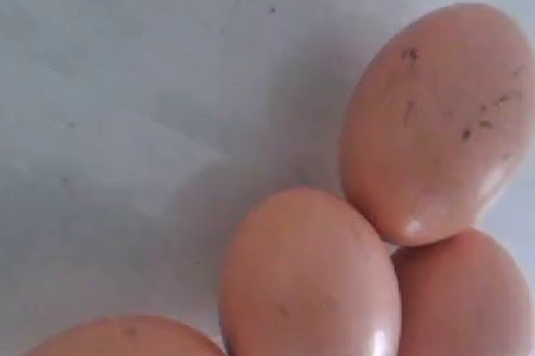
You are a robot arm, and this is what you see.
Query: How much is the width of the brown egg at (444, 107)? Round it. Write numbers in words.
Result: two inches
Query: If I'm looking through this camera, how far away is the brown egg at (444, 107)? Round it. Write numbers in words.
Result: six inches
